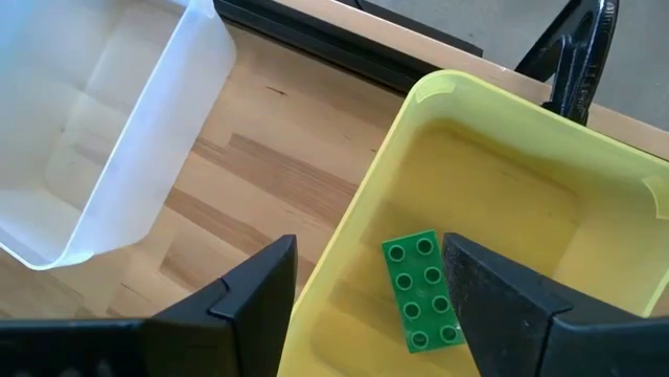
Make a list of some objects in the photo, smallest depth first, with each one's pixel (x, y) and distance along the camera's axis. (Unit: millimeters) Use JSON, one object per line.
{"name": "green toy brick", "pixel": [414, 262], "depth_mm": 177}
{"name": "black metal clamp", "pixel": [574, 48], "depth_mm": 182}
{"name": "yellow plastic bin", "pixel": [573, 204], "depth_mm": 200}
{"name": "clear plastic bin", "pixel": [104, 104], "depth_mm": 262}

